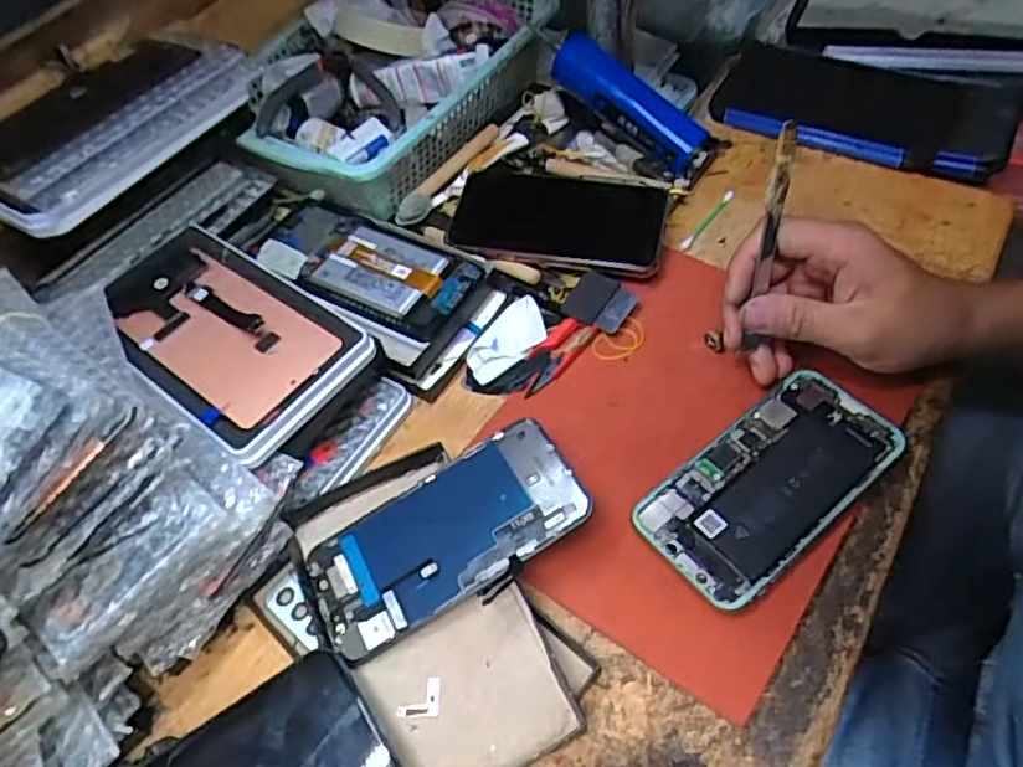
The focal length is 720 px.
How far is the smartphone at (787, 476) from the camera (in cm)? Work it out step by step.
Edge pixels: (675, 571), (852, 395)
Physical size across the view ≈ 14.0 cm
Apparent size = √((852 - 675)² + (571 - 395)²) = 250 px
Distance = focal length × physical size / apparent size = 720 × 14.0 / 250 = 40.3 cm
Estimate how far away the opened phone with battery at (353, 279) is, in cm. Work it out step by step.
Edge pixels: (274, 228), (460, 307)
Physical size across the view ≈ 14.3 cm
Apparent size = √((460 - 274)² + (307 - 228)²) = 202 px
Distance = focal length × physical size / apparent size = 720 × 14.3 / 202 = 51.0 cm
